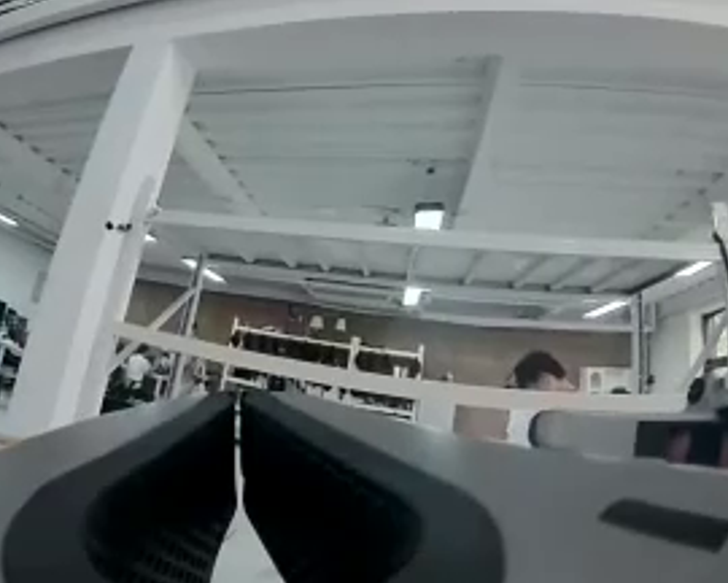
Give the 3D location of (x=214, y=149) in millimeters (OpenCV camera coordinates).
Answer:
(-1125, -1084, 2849)

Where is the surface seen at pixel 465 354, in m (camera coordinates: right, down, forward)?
(1.319, 0.832, 5.597)

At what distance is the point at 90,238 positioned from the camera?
118.3 cm

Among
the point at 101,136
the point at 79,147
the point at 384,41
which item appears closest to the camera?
the point at 101,136

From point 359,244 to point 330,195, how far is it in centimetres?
219.6

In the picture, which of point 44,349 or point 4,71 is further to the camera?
point 4,71

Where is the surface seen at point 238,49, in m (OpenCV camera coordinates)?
(-0.488, -1.018, 1.460)

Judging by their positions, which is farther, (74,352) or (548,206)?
(548,206)

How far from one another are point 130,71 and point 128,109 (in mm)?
223

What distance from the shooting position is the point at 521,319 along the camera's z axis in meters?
5.557

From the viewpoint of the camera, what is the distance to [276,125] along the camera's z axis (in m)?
2.481

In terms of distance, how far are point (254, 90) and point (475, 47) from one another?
129.0cm

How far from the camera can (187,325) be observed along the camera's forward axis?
1.788 m

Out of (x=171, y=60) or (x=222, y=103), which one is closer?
(x=171, y=60)

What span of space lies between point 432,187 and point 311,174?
96.7 cm

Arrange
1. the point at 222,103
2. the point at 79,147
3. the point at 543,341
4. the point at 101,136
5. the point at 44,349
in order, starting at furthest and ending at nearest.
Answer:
1. the point at 543,341
2. the point at 79,147
3. the point at 222,103
4. the point at 101,136
5. the point at 44,349

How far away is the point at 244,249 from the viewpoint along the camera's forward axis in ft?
5.697

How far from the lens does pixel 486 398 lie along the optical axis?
1.122 metres

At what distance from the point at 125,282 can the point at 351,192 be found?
94.62 inches

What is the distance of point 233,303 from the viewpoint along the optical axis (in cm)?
548.6

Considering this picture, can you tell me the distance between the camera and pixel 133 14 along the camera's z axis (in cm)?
142.9

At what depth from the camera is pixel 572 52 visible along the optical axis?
1473mm

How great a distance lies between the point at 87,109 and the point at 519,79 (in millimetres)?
2844
